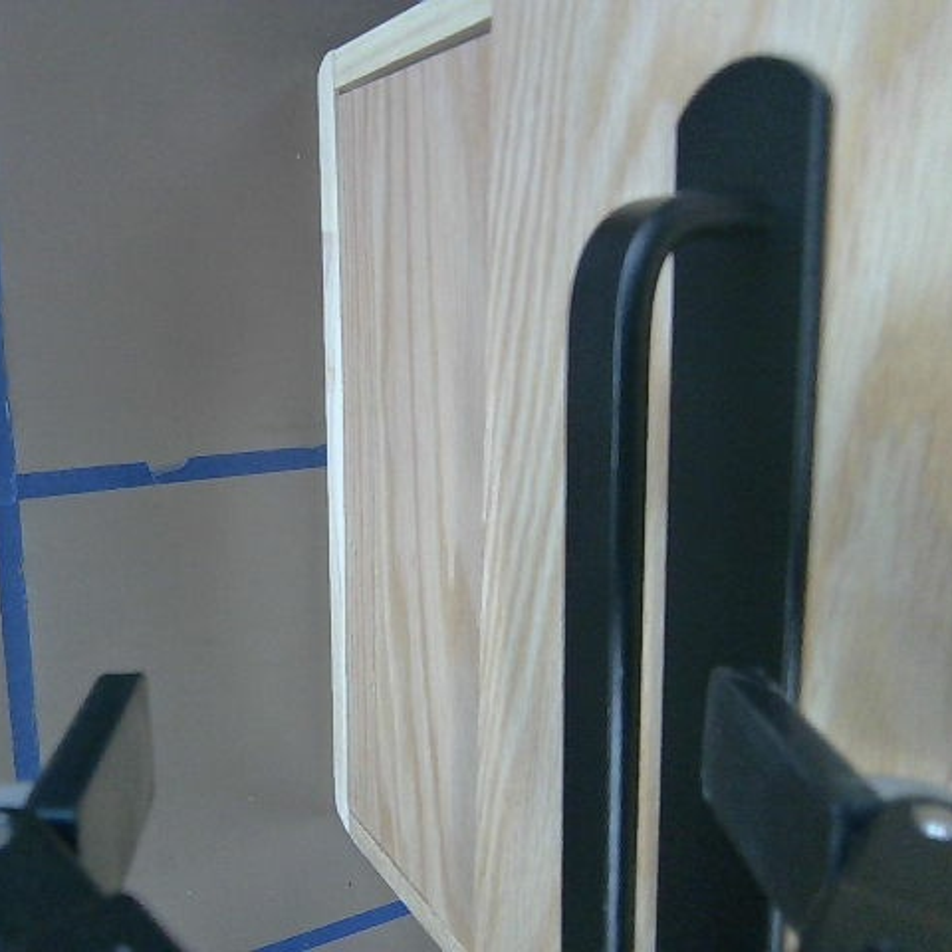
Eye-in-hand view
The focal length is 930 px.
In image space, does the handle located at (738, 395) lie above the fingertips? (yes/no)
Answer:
yes
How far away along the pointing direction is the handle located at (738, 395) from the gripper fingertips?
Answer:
about 0.021 metres
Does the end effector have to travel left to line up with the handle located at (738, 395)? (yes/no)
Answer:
no
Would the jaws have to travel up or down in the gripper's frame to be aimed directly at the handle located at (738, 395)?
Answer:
up
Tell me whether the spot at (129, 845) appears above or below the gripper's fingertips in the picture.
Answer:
below
